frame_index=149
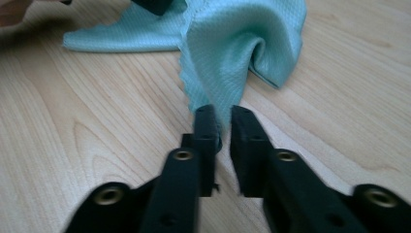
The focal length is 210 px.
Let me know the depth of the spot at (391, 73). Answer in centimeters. 15.6 centimetres from the camera.
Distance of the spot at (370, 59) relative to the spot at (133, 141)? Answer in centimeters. They're about 18.7 centimetres apart.
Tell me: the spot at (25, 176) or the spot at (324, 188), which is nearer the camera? The spot at (324, 188), it seems.
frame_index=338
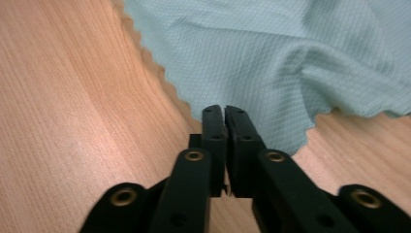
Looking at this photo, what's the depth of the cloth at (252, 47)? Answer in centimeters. The cloth at (252, 47) sits about 12.5 centimetres away.
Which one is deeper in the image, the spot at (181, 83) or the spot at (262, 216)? The spot at (181, 83) is farther.
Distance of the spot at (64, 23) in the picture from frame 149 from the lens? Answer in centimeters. 19.4 centimetres from the camera.
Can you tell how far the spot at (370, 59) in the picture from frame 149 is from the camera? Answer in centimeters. Depth: 16.3 centimetres.
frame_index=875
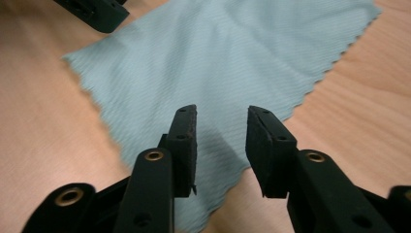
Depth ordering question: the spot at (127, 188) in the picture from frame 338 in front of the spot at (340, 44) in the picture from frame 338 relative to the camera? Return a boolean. true
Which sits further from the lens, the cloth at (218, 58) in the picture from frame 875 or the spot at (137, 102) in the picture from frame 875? The cloth at (218, 58) in the picture from frame 875, it's more distant.
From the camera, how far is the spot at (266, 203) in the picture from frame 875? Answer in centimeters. It's 10.7 centimetres away.
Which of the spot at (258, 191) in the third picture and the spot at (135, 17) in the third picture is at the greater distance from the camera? The spot at (135, 17) in the third picture is deeper.
